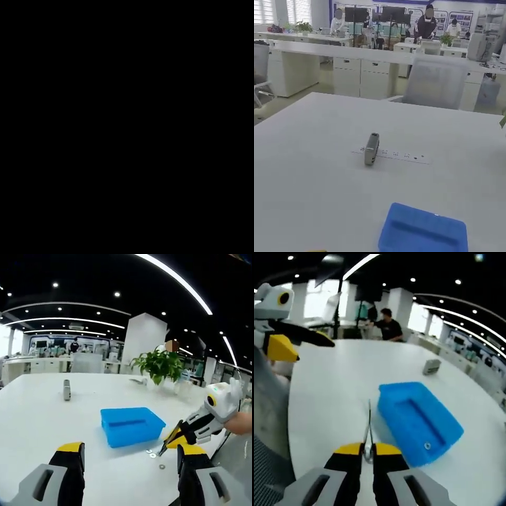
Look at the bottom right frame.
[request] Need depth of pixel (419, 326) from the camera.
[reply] 187.6 in
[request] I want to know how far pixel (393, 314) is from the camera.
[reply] 132.4 in
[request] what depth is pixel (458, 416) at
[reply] 11.0 in
